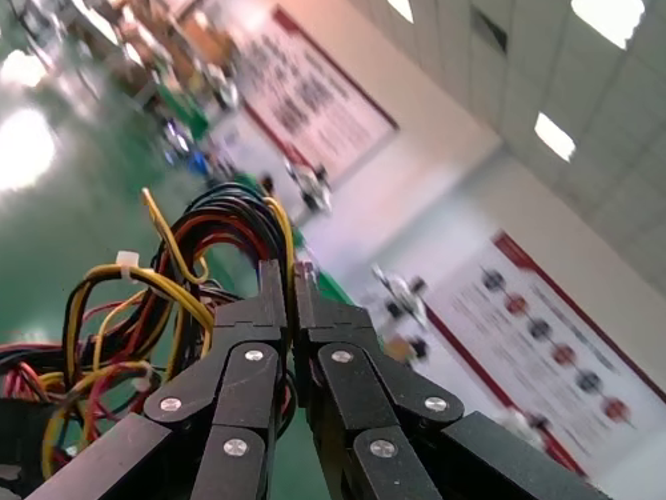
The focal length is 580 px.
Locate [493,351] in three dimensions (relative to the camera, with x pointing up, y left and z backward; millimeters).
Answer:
(-1241, -1912, -7364)

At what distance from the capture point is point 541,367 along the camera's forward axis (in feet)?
23.846

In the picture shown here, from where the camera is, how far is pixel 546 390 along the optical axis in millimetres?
7188

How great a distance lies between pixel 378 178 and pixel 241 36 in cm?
277.5

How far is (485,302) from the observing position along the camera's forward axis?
7.510 metres

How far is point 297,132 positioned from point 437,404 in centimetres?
804.9

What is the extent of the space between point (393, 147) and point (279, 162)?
153.4 centimetres

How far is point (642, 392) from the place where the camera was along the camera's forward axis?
709.2 cm

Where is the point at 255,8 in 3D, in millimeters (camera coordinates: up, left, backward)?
(3374, 1118, -8186)

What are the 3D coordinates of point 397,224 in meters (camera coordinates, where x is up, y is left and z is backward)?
(0.322, -0.799, -7.774)

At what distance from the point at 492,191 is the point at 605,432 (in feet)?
10.315

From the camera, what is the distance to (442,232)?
304.41 inches

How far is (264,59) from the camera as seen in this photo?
8.145 metres

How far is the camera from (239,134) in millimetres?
7856

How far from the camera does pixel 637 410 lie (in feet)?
23.098

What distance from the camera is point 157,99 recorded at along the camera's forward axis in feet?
23.318
